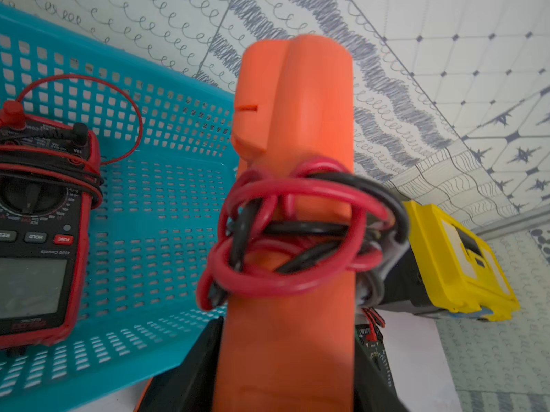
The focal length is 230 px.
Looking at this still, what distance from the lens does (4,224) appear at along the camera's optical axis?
0.536ft

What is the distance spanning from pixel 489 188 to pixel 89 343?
717mm

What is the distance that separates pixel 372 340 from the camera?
394 mm

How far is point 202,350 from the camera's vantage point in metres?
0.076

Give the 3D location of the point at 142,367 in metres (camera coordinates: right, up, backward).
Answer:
(-0.081, -0.093, -0.144)

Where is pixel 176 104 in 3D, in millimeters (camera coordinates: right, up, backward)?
(-118, 114, -276)

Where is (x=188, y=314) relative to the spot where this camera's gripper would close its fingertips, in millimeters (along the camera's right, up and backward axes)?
(-87, -54, -140)

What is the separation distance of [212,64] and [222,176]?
14.9 cm

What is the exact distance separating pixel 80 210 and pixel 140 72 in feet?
0.459

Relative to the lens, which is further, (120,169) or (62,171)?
(120,169)

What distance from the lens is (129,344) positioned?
16.7 centimetres

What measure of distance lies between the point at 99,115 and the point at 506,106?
22.23 inches

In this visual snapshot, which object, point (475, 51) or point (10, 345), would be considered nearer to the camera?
point (10, 345)

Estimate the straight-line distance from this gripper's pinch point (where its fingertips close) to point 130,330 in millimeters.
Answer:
167

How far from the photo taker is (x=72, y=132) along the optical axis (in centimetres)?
20.2

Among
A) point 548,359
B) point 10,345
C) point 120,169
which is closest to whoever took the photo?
point 10,345

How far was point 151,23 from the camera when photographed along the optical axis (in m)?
0.279

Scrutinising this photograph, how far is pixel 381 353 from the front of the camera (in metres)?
0.403

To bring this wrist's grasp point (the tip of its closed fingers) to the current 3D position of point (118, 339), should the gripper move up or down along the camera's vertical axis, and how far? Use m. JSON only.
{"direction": "down", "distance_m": 0.048}

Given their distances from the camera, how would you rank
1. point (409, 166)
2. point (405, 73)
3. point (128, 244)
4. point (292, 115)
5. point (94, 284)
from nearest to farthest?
point (292, 115) → point (94, 284) → point (128, 244) → point (405, 73) → point (409, 166)

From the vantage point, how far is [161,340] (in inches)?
6.70

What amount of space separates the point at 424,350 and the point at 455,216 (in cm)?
32.1

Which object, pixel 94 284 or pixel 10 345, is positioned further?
pixel 94 284

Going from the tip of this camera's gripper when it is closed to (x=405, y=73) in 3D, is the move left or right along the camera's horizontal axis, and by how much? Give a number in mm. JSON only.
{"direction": "right", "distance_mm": 183}

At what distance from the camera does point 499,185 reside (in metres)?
0.507

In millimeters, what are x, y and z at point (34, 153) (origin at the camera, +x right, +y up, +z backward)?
(-192, 39, -184)

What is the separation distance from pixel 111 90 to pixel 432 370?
75.2 centimetres
